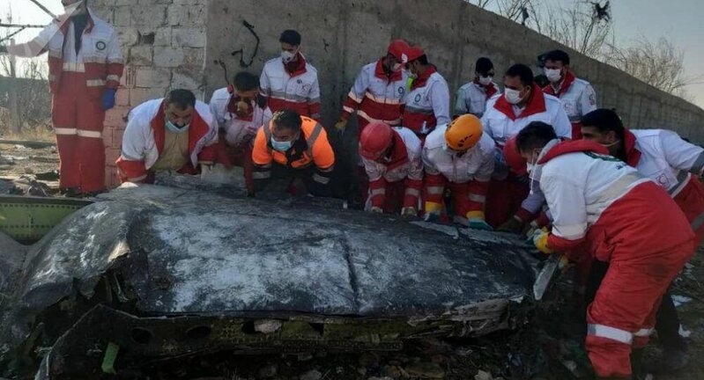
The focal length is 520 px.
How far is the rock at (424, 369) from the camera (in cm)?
266.0
